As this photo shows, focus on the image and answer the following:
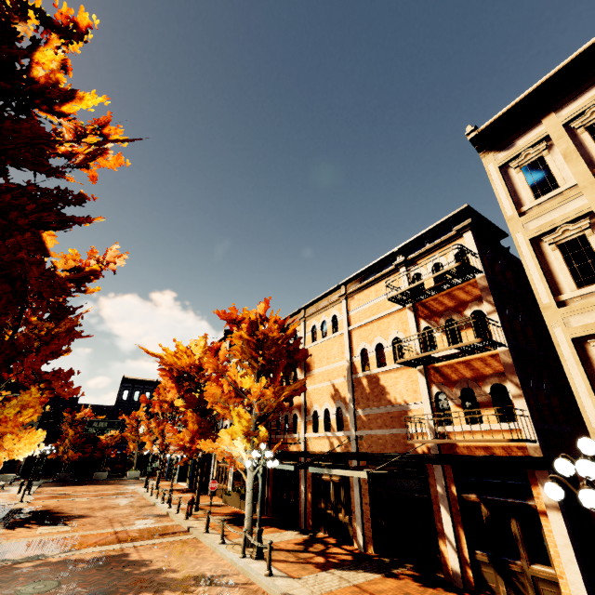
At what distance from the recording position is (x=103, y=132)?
23.7 feet

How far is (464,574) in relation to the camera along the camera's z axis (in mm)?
8719

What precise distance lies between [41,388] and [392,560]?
521 inches

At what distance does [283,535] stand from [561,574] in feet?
33.9

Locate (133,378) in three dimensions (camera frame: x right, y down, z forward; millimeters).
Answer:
(-26647, 13210, 48312)

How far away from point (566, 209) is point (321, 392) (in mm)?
12736

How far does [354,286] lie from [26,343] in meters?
13.7

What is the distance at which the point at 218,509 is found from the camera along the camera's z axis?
1920 centimetres

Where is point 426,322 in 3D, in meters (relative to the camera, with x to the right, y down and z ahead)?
(5.16, 0.99, 11.92)

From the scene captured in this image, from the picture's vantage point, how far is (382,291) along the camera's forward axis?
47.3 ft

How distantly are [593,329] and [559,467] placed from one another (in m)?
4.17

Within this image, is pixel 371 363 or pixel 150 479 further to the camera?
pixel 150 479

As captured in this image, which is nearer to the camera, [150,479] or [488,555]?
[488,555]

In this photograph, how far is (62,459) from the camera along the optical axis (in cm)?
3462

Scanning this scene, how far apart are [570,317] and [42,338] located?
1471 centimetres

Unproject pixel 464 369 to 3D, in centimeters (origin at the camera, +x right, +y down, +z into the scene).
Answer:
(574, 248, 1023)

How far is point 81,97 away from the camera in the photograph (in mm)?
5906

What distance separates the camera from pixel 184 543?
12703 mm

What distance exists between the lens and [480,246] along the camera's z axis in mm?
11461

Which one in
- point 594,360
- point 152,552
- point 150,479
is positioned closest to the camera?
point 594,360

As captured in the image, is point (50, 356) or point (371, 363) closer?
point (50, 356)

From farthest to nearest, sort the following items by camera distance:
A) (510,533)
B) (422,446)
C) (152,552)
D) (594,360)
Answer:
(152,552) → (422,446) → (510,533) → (594,360)

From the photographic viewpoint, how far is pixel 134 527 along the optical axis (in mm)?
15047
